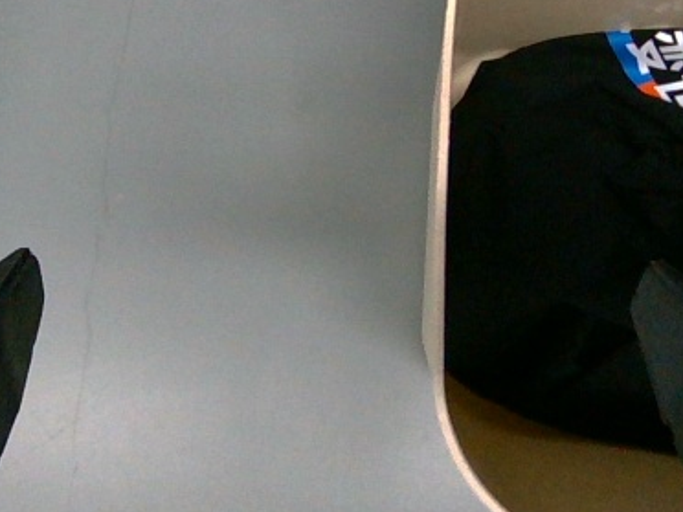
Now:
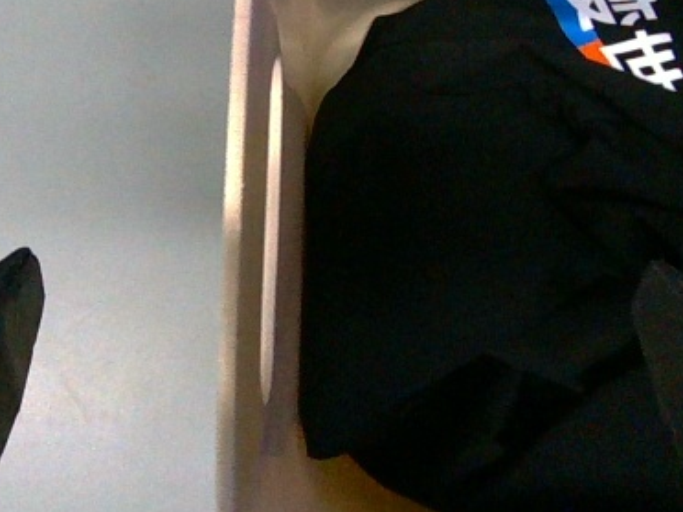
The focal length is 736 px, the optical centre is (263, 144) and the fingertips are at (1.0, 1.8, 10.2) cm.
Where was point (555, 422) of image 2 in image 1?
[617, 350]
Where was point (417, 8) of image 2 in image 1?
[514, 55]
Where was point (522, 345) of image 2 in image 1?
[589, 297]
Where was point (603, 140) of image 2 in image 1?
[656, 153]
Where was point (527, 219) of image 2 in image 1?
[598, 207]
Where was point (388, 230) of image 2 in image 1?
[494, 211]
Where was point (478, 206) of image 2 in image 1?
[561, 197]
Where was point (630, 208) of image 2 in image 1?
[676, 200]
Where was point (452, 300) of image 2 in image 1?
[541, 262]
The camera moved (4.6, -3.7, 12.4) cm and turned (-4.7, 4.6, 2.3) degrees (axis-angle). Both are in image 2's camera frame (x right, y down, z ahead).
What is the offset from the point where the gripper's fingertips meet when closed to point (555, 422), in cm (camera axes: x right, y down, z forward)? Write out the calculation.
Match in image 1: (617, 350)
Lens distortion: small
Without the rotation = (617, 350) rotated by (4.7, -4.6, -2.3) degrees = (547, 268)
Shift in y = 268 − 422 = -154 px
Pixels from centre = 268 − 144 = 124 px
Depth = (focal length × move down − pixels from centre × move ahead) ÷ shift = (736 × (-3.7) − 124 × 12.4) ÷ (-154) = (-2723.2 − 1537.6) ÷ (-154) = -4260.8 ÷ (-154) = 27.7 cm
Right of the camera ≈ 11.1 cm
Down from the camera ≈ 10.6 cm
From the fingertips = (right, down, depth) − fingertips = (11.1, 10.6, 27.7) − (1.0, 1.8, 10.2) = (10.1, 8.8, 17.5) cm
Would closing now pinch that exact spot? no
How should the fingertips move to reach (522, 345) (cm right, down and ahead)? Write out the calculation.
Match in image 1: (589, 297)
Lens distortion: small
Without the rotation = (589, 297) rotated by (4.7, -4.6, -2.3) degrees = (521, 220)
Shift in y = 220 − 345 = -125 px
Pixels from centre = 220 − 144 = 76 px
Depth = (focal length × move down − pixels from centre × move ahead) ÷ shift = (736 × (-3.7) − 76 × 12.4) ÷ (-125) = (-2723.2 − 942.4) ÷ (-125) = -3665.6 ÷ (-125) = 29.3 cm
Right of the camera = (x − centre x) × depth ÷ focal length = (522 − 263) × 29.3 ÷ 736 = 10.3 cm
Down from the camera = (y − centre y) × depth ÷ focal length = (345 − 144) × 29.3 ÷ 736 = 8.0 cm
From the fingertips = (right, down, depth) − fingertips = (10.3, 8.0, 29.3) − (1.0, 1.8, 10.2) = (9.3, 6.2, 19.1) cm
Would closing now pinch that exact spot? no
